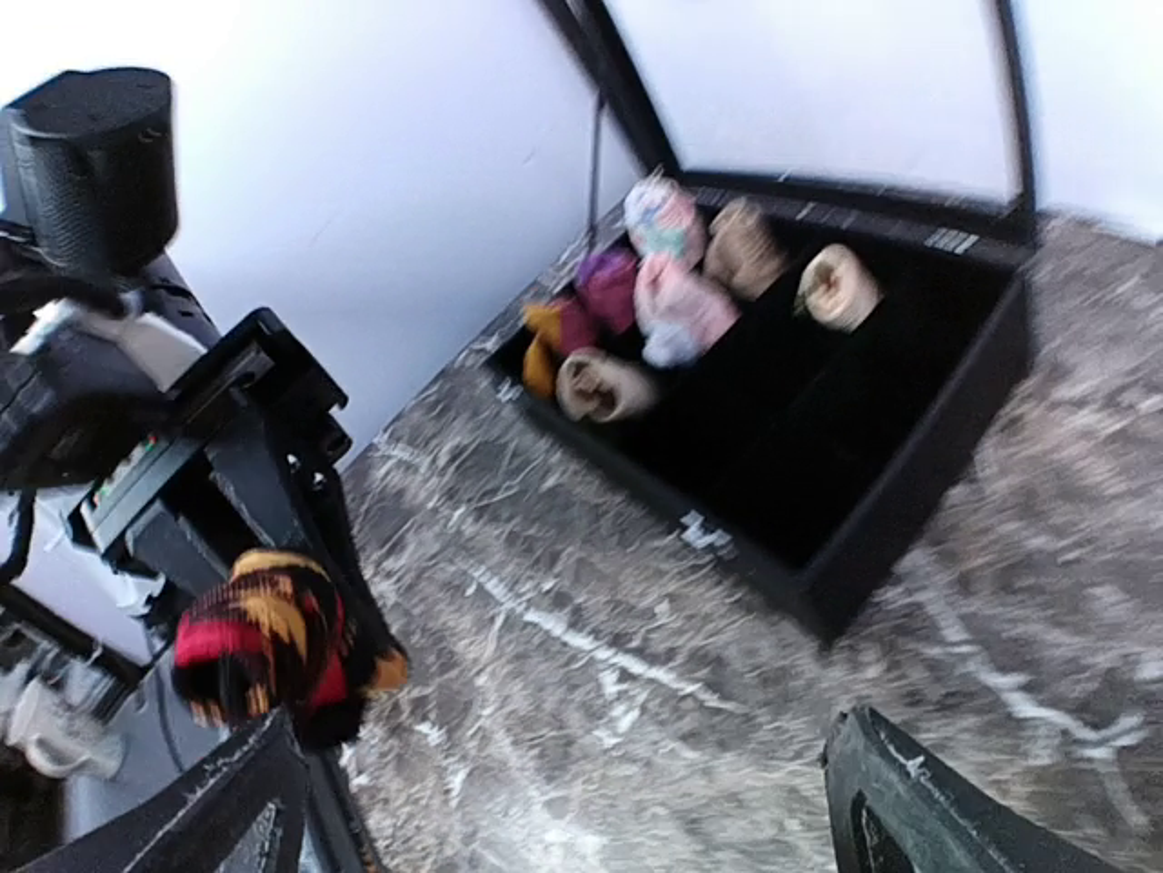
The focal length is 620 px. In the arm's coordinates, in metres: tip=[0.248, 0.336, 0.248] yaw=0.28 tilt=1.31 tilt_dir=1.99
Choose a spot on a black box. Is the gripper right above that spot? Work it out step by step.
Black box: at (802, 453)
Spot straight below the gripper: (795, 867)
Error right in the picture ≈ 0.057 m
Error up in the picture ≈ 0.213 m
Picture right, in the arm's axes = (cos(yaw), sin(yaw)) = (cos(0.28), sin(0.28)) = (0.961, 0.276)
Picture up, in the arm's axes = (-sin(yaw), cos(yaw)) = (-0.276, 0.961)
Move = error right × picture right + error up × picture up = 0.057 × (0.961, 0.276) + 0.213 × (-0.276, 0.961) = (-0.004, 0.220) m
New position = tip + move = (0.248, 0.336) + (-0.004, 0.220) = (0.244, 0.556) m
Distance to move = √((-0.004)² + 0.220²) = 0.220 m
Lined up (within 0.02 m)? 0.220 ≥ 0.02, so no
